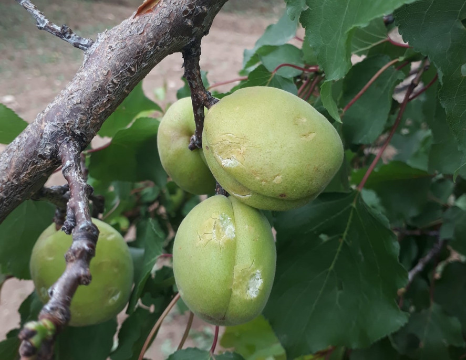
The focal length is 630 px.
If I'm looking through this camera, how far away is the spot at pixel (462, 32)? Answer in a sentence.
The depth is 199 millimeters.
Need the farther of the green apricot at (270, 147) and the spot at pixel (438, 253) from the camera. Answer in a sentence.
I think the spot at pixel (438, 253).
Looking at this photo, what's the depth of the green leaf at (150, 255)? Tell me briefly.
About 256 millimeters.
